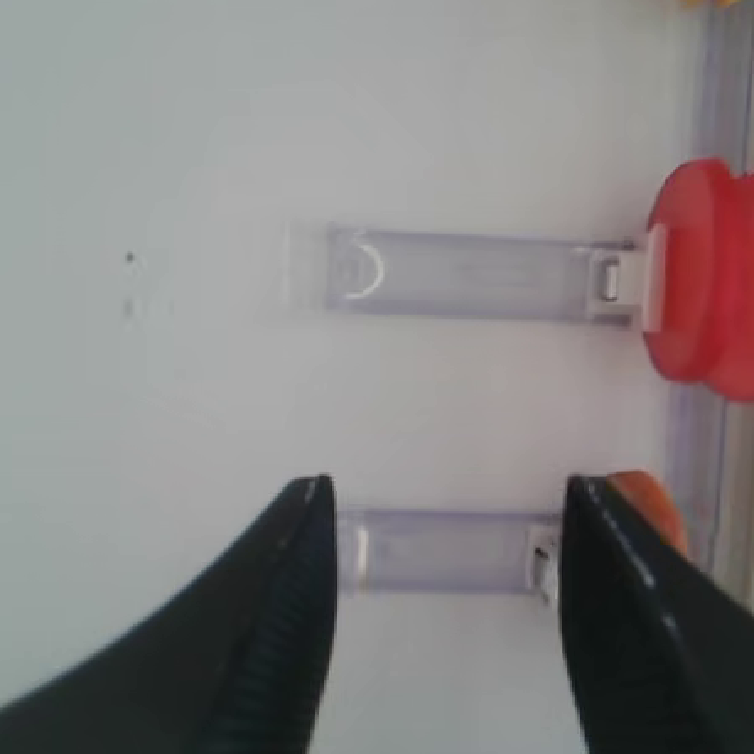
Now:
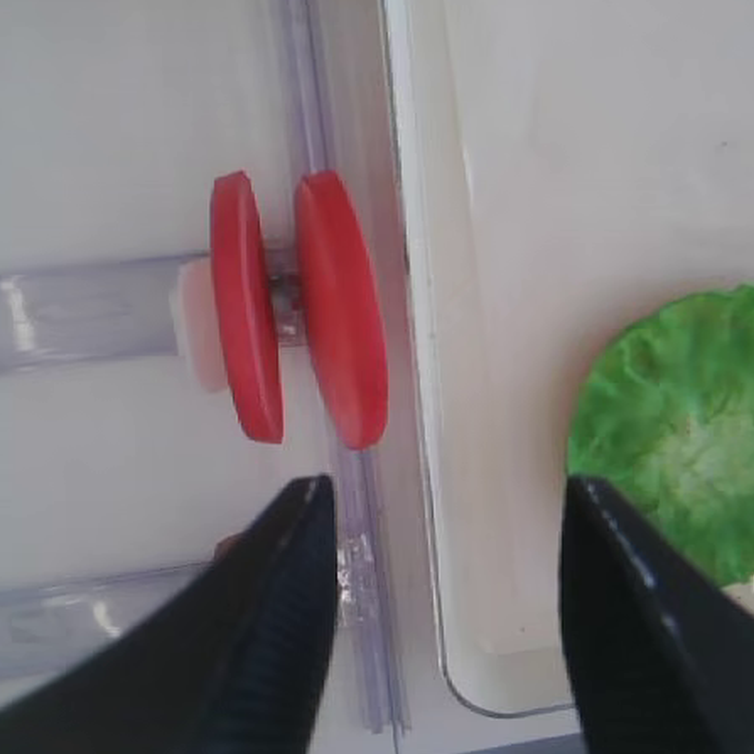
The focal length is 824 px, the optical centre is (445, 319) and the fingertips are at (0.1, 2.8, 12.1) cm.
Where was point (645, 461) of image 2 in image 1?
out of view
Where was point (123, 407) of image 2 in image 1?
[523, 361]
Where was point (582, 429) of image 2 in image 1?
out of view
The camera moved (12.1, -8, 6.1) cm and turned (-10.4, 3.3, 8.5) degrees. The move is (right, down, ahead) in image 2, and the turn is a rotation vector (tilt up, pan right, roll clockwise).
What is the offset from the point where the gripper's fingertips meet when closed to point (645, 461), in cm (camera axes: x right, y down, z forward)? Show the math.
Match in image 1: out of view, so can't triangulate
Depth by eye ≈ 30.2 cm
Right of the camera = (x - centre x) × depth / focal length = (645 - 445) × 30.2 / 824 = 7.3 cm
Down from the camera = (y - centre y) × depth / focal length = (461 - 319) × 30.2 / 824 = 5.2 cm
Offset = (right, down, depth) - fingertips = (7.3, 5.2, 30.2) - (0.1, 2.8, 12.1) = (7.2, 2.4, 18.1) cm
If I closed now, would that point be between the fingertips? no
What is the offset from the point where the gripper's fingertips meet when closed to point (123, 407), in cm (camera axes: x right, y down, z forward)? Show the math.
Match in image 1: (523, 361)
Lens distortion: small
With the camera's turn undone = (523, 361) rotated by (10.4, -3.3, -8.5) degrees = (470, 203)
Disparity in x = 470 - 123 = 347 px
Pixels from centre = 470 - 445 = 25 px
Depth = (focal length × move right - pixels from centre × move ahead) / disparity = (824 × 12.1 - 25 × 6.1) / 347 = (9970.4 - 152.5) / 347 = 9817.9 / 347 = 28.3 cm
Right of the camera ≈ -10.9 cm
Down from the camera ≈ 3.0 cm
Offset = (right, down, depth) - fingertips = (-10.9, 3.0, 28.3) - (0.1, 2.8, 12.1) = (-11.0, 0.2, 16.2) cm
If I closed now, would that point be between the fingertips? no
